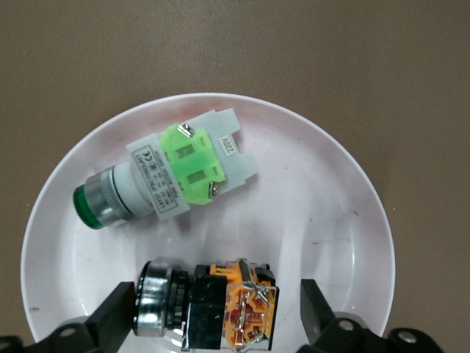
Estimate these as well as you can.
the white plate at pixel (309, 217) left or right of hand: right
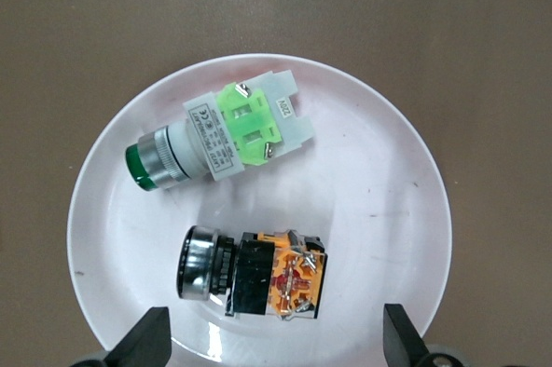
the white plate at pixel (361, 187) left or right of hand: right
